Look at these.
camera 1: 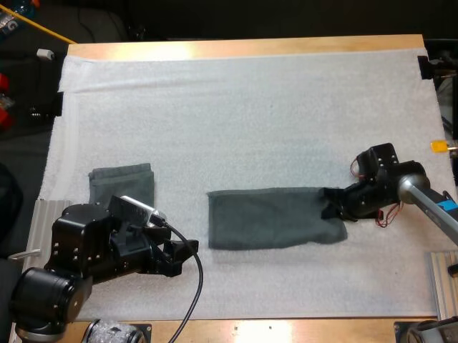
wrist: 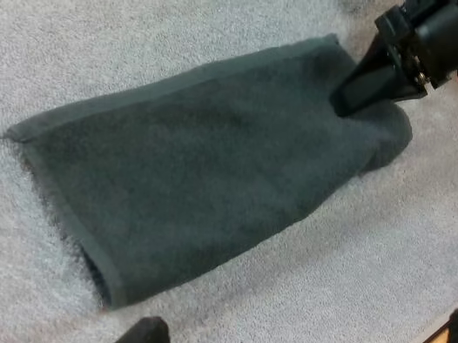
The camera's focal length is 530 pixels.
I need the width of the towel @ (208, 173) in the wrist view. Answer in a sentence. I'd estimate 14.0 cm.
